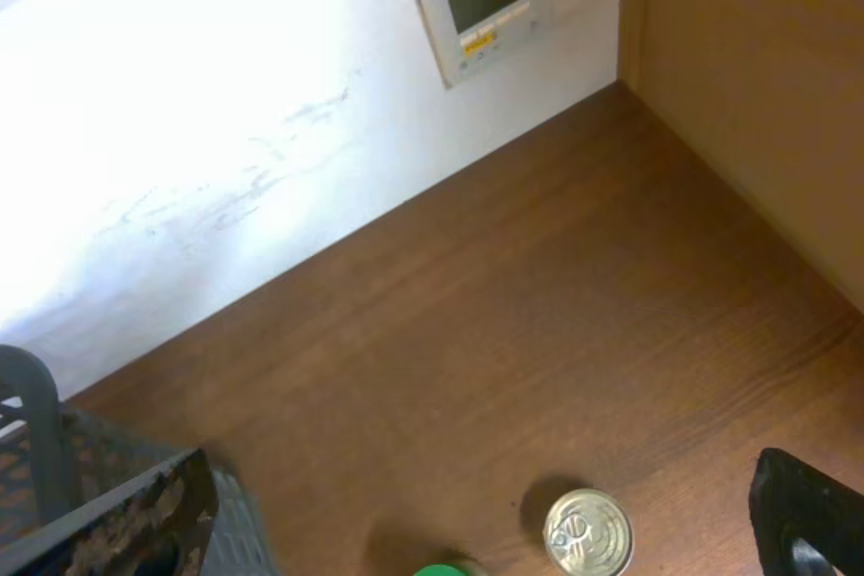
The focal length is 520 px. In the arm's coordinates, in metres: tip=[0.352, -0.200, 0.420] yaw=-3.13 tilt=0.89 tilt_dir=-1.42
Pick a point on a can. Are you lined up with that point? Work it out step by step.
Can: pixel (589, 530)
Spot straight below the gripper: (562, 526)
Gap right in the image ≈ 0.023 m
Gap up in the image ≈ -0.003 m
Image right, in the arm's axes = (cos(yaw), sin(yaw)) = (cos(-3.13), sin(-3.13)) = (-1.000, -0.012)
Image up, in the arm's axes = (-sin(yaw), cos(yaw)) = (0.012, -1.000)
Move = gap right × image right + gap up × image up = 0.023 × (-1.000, -0.012) + (-0.003) × (0.012, -1.000) = (-0.023, 0.003) m
Target = tip + move = (0.352, -0.200) + (-0.023, 0.003) = (0.329, -0.197) m
Distance to move = √((-0.023)² + 0.003²) = 0.023 m
Lined up (within 0.02 m)? 0.023 ≥ 0.02, so no
